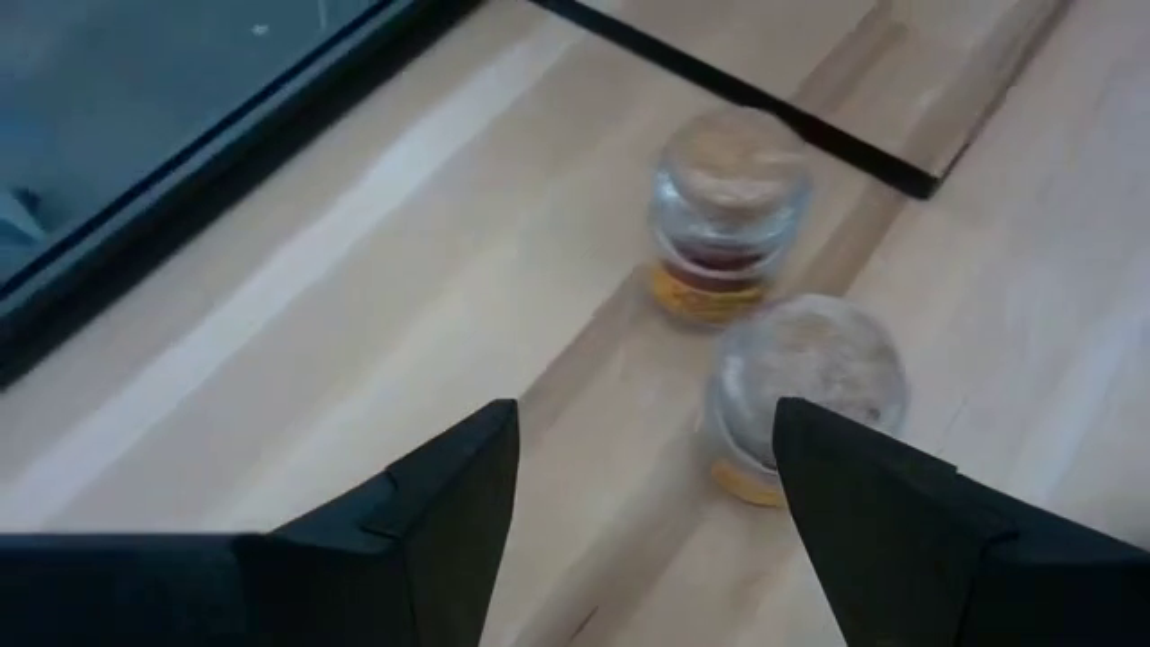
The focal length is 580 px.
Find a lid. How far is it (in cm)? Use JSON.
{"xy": [809, 351], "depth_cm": 11.7}
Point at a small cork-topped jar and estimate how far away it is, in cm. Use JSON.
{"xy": [732, 178], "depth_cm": 13.5}
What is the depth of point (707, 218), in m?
0.138
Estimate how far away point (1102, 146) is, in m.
0.202
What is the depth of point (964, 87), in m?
0.219
